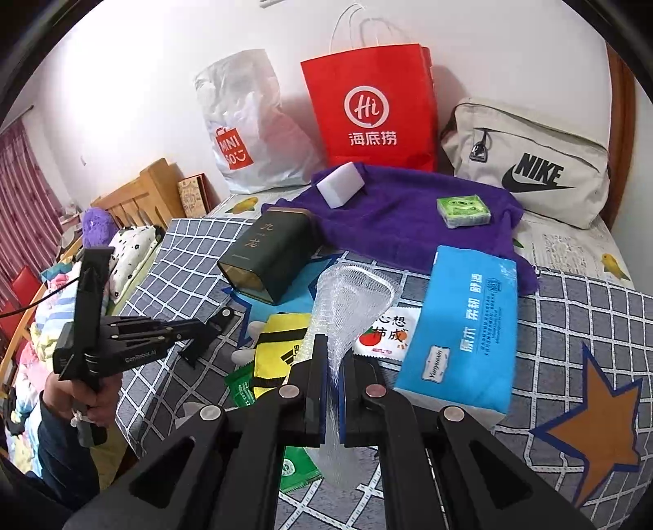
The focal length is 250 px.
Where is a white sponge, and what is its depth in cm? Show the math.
Location: (341, 186)
Edge pixels: (331, 172), (351, 198)
Apparent size = sqrt((351 - 331)**2 + (198 - 172)**2) = 33 px
True size ~ 5.5 cm
Distance from the camera = focal length * true size / apparent size = 250 * 5.5 / 33 = 41.7 cm
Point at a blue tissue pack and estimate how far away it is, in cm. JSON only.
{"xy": [461, 326], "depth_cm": 17.0}
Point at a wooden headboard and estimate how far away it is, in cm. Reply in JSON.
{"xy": [143, 196], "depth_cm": 89.5}
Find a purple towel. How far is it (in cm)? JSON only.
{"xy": [408, 220], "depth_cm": 35.9}
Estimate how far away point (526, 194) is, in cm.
31.0
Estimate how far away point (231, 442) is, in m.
0.060
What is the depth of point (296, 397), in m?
0.075
